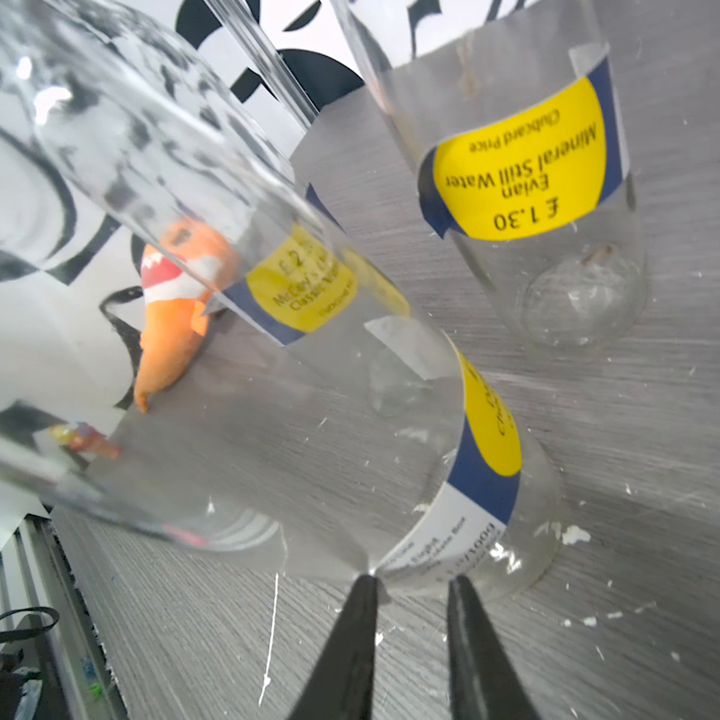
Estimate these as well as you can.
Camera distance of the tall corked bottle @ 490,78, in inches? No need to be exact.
Estimated at 4 inches.
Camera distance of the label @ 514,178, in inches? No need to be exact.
Estimated at 5 inches.
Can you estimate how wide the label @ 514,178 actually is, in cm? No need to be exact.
Close to 4 centimeters.
